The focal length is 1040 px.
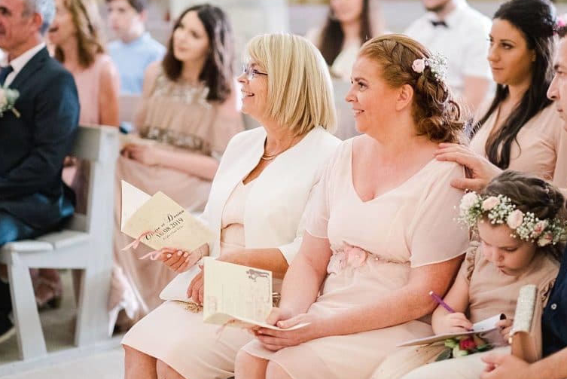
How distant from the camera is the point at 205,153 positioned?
5417 mm

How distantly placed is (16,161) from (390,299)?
265 cm

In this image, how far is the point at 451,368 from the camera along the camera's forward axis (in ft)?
8.26

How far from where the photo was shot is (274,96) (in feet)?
11.0

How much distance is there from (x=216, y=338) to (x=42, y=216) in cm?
211

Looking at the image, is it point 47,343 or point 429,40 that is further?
point 429,40

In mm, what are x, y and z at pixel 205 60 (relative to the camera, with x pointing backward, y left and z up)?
(-5479, 409, 674)

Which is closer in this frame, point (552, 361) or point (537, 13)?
point (552, 361)

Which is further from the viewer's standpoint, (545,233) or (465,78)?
(465,78)

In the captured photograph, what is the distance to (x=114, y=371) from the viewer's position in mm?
4699

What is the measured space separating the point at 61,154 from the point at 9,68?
510 mm

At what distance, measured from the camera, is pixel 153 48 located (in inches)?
304

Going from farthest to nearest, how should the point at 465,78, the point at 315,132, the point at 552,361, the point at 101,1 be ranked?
the point at 101,1 → the point at 465,78 → the point at 315,132 → the point at 552,361

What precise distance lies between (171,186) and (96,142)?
0.58m

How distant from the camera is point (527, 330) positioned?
7.68ft

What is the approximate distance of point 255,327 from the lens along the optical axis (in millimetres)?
2758

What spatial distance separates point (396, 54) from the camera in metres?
2.96

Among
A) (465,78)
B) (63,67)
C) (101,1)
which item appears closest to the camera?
(63,67)

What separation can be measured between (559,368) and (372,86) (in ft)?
3.27

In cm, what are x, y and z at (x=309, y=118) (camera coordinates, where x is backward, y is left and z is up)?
(-343, -9, 23)

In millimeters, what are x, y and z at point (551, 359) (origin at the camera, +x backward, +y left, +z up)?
(-2360, -611, -387)

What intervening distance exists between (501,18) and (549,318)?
1.48 metres

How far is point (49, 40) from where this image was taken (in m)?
6.31
